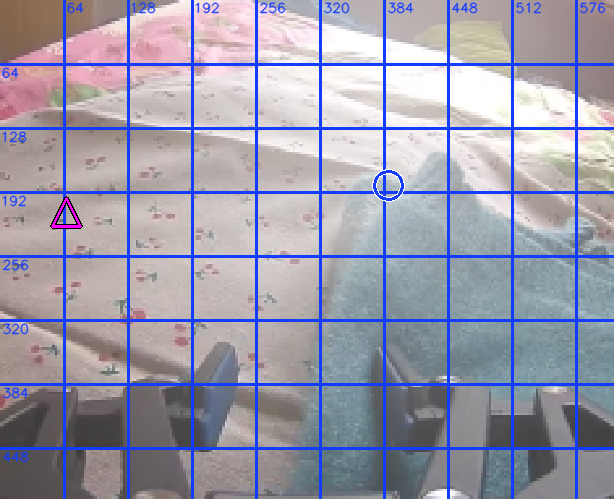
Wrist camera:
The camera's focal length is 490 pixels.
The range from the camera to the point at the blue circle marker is 26.7 cm.
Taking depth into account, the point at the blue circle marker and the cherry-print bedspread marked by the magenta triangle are 18.9 cm apart.
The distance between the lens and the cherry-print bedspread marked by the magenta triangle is 26.9 cm.
